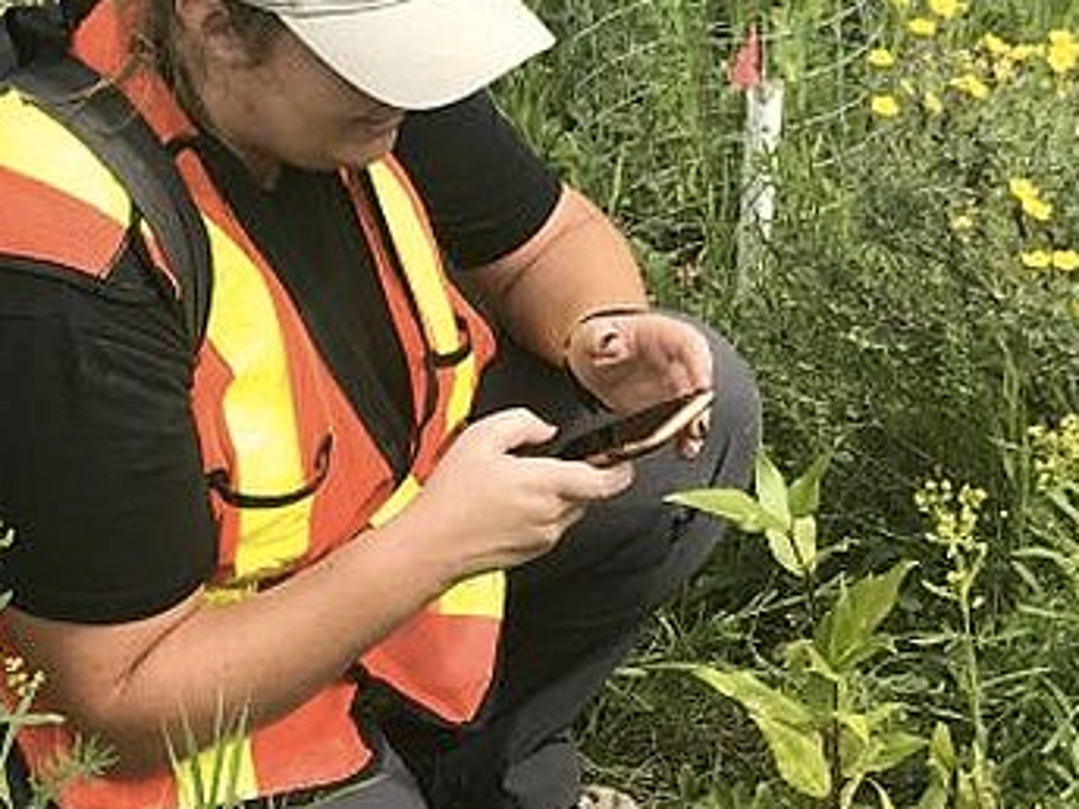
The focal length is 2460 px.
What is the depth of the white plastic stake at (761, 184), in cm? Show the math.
Edges: (765, 77), (754, 283)
Physical size: about 29.3 cm
Apparent size = sqrt((765 - 754)^2 + (283 - 77)^2) = 206 px
Depth = focal length * physical size / apparent size = 2460 * 29.3 / 206 = 349.9 cm
